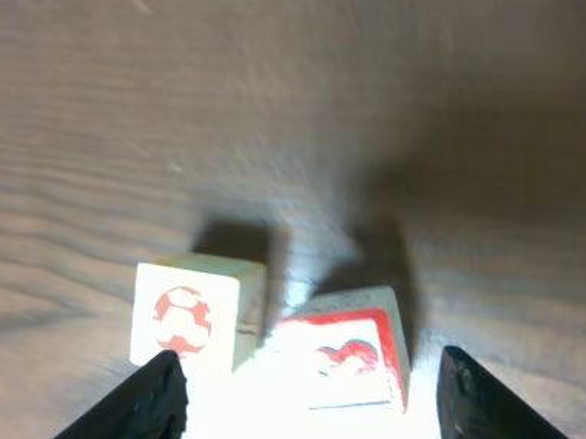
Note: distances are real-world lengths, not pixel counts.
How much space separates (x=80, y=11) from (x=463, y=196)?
0.495ft

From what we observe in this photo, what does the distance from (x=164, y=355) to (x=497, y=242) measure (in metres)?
0.105

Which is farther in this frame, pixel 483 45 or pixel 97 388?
pixel 97 388

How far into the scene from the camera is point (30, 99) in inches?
7.48

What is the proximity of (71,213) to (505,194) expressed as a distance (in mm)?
151

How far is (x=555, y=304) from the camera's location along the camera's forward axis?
5.75 inches

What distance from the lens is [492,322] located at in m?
0.151

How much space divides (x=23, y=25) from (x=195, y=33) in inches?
2.82

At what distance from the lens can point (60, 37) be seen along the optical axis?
18.6 centimetres

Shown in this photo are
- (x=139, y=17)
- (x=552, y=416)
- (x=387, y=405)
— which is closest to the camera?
(x=387, y=405)

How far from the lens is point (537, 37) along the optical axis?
0.472ft

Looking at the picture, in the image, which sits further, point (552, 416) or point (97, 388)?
point (97, 388)

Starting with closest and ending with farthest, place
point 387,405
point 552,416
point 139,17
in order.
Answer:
point 387,405 < point 552,416 < point 139,17

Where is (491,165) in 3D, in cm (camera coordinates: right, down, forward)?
(6.0, -1.6, 14.9)

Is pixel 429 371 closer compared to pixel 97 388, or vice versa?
pixel 429 371

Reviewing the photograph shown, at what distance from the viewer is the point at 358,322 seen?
0.127 metres

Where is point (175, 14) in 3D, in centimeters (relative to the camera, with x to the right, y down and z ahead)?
(-4.1, -7.2, 17.3)

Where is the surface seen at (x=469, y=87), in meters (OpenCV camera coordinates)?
(0.054, -0.040, 0.150)

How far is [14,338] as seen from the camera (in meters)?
0.196

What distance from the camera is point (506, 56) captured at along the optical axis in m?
0.146

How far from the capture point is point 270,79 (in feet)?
0.543

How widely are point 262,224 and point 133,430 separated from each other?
0.101 meters

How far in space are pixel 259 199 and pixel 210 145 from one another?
0.084ft
